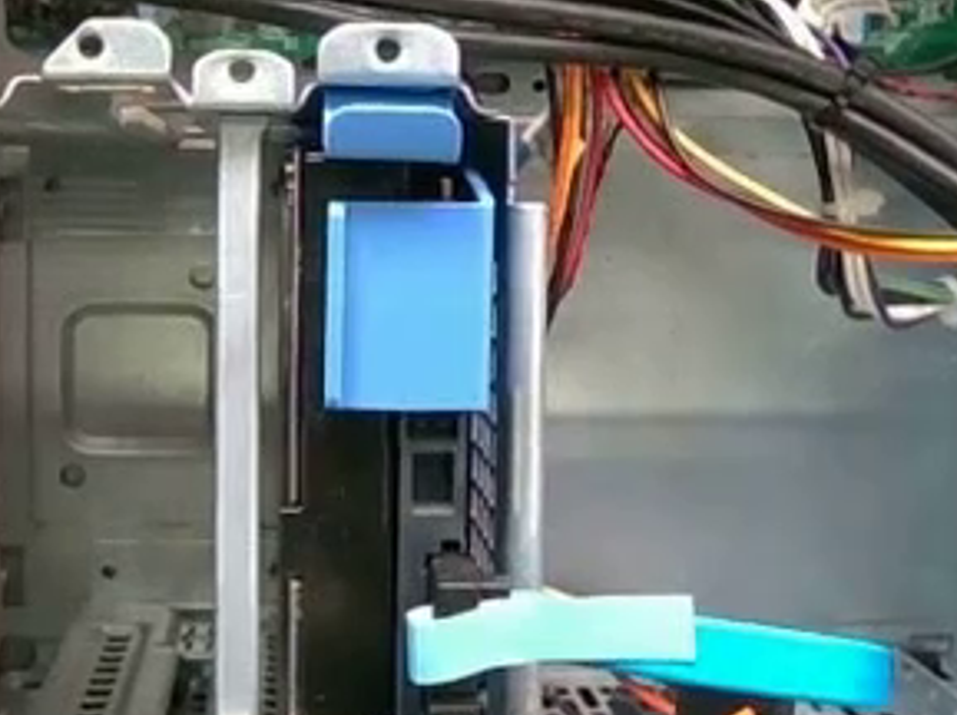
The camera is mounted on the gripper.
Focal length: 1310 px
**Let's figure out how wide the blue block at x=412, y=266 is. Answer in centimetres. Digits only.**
2

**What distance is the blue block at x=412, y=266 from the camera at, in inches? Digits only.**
6

